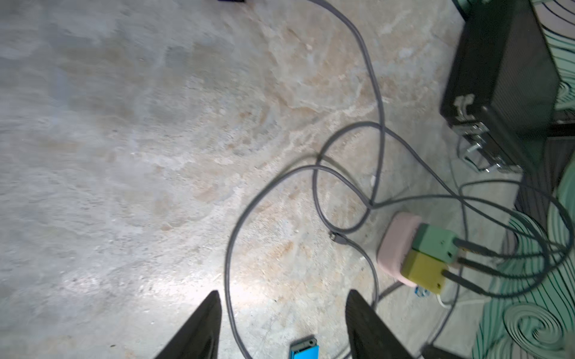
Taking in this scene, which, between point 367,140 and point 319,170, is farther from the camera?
point 367,140

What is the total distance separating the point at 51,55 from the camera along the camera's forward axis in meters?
0.14

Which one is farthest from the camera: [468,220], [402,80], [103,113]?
[468,220]

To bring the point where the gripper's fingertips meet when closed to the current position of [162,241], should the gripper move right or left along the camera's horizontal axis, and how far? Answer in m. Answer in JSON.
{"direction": "left", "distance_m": 0.112}

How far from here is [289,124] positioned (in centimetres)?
22.7

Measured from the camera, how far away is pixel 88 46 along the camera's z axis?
14.8 centimetres

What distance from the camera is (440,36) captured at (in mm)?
326

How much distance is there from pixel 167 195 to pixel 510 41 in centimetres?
51.0

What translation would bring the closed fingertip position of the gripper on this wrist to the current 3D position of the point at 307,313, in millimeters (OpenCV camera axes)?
(32, 115, 177)

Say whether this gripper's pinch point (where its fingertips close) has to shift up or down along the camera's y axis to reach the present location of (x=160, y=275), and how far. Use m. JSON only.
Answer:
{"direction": "down", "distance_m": 0.031}

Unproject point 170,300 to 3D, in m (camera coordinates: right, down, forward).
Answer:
(-0.110, 0.106, 0.196)

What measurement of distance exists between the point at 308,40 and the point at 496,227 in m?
0.65

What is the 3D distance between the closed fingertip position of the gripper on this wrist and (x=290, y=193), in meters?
0.15

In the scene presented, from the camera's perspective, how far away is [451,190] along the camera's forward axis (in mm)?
387

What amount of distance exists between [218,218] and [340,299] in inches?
8.50

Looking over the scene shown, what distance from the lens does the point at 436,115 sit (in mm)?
348

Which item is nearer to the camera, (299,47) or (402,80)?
(299,47)

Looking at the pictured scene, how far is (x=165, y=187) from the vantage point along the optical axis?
181 mm

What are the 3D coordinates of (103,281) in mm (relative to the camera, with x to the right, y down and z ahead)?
(-153, 78, 171)

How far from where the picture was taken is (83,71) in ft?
0.49

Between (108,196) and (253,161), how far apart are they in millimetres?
126

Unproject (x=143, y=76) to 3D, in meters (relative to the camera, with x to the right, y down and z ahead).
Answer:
(-0.115, -0.082, 0.164)

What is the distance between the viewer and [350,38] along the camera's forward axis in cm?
24.9

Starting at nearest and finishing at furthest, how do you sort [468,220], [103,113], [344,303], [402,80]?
[344,303] < [103,113] < [402,80] < [468,220]

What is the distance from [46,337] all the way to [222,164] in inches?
7.48

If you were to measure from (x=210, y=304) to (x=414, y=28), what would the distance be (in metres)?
0.40

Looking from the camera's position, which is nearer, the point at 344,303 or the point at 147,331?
the point at 344,303
